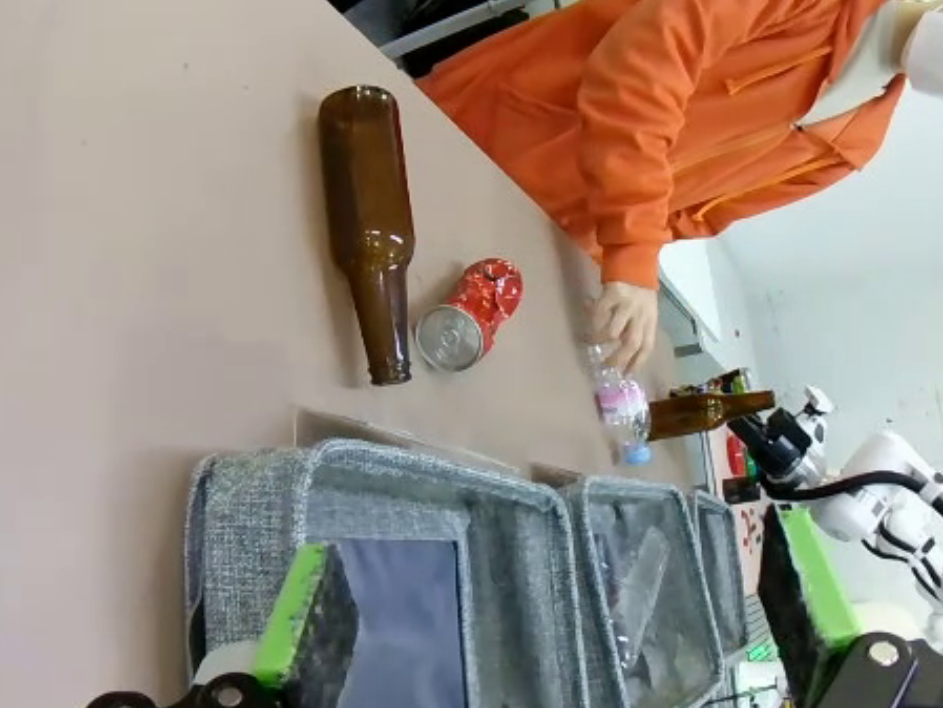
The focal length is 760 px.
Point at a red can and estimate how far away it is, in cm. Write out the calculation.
Position in the image: (467, 311)
Endpoints: (448, 294), (495, 336)
Apparent size = √((495 − 448)² + (336 − 294)²) = 63 px
Actual size ≈ 4.8 cm
Depth = focal length × actual size ÷ apparent size = 760 × 4.8 ÷ 63 = 57.9 cm
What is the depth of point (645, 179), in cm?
84.8
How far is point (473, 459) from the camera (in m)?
0.59
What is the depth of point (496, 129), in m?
0.99
